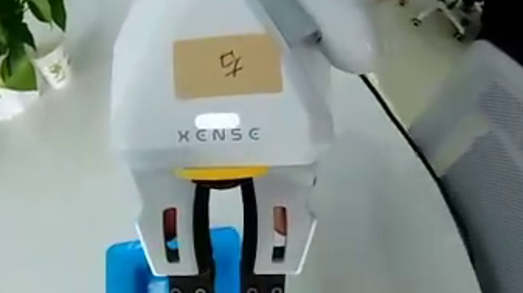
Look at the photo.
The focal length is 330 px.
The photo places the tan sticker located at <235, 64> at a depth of 0.073 metres.
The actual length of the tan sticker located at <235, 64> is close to 0.025 metres.
